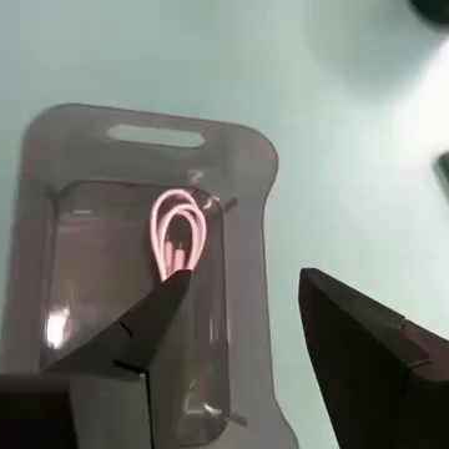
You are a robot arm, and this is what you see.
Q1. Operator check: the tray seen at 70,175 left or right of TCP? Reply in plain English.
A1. In this image, the tray seen at 70,175 sits on the gripper's left.

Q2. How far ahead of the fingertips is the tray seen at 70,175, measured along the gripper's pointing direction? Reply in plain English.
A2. The axial distance from the jaws to the tray seen at 70,175 is 16.0 cm.

